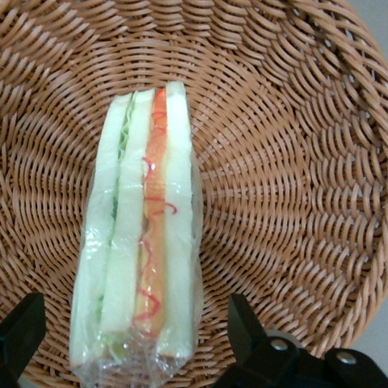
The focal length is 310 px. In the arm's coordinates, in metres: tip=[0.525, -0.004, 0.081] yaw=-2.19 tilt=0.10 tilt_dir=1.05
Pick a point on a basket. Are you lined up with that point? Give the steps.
Basket: pixel (305, 162)
Where the gripper would land: (138, 298)
Offset right in the image ≈ 0.104 m
Offset up in the image ≈ 0.067 m
Image right, in the arm's axes = (cos(yaw), sin(yaw)) = (cos(-2.19), sin(-2.19)) = (-0.580, -0.814)
Image up, in the arm's axes = (-sin(yaw), cos(yaw)) = (0.814, -0.580)
Move = offset right * image right + offset up * image up = 0.104 * (-0.580, -0.814) + 0.067 * (0.814, -0.580) = (-0.006, -0.124) m
Target = tip + move = (0.525, -0.004) + (-0.006, -0.124) = (0.519, -0.128) m
Length of the move = sqrt((-0.006)^2 + (-0.124)^2) = 0.124 m
Lined up (within 0.02 m)? 0.124 >= 0.02, so no
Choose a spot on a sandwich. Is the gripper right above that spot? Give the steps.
Sandwich: pixel (139, 234)
Where the gripper would land: (138, 298)
Offset right in the image ≈ 0.005 m
Offset up in the image ≈ 0.041 m
Image right, in the arm's axes = (cos(yaw), sin(yaw)) = (cos(-2.19), sin(-2.19)) = (-0.580, -0.814)
Image up, in the arm's axes = (-sin(yaw), cos(yaw)) = (0.814, -0.580)
Move = offset right * image right + offset up * image up = 0.005 * (-0.580, -0.814) + 0.041 * (0.814, -0.580) = (0.030, -0.028) m
Target = tip + move = (0.525, -0.004) + (0.030, -0.028) = (0.555, -0.032) m
Length of the move = sqrt(0.030^2 + (-0.028)^2) = 0.041 m
Lined up (within 0.02 m)? 0.041 >= 0.02, so no
